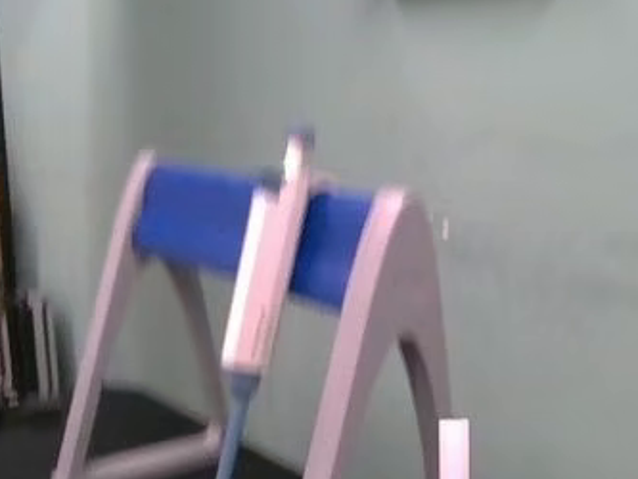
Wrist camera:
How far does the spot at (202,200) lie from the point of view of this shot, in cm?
Estimated at 56.1 cm.
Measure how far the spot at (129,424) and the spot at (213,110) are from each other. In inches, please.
Roughly 22.3 in.
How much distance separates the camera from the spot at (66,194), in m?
That's 1.611 m.
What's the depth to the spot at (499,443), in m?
Roughly 0.824 m from the viewpoint.
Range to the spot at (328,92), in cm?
99.2 cm.
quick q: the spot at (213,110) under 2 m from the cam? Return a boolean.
True
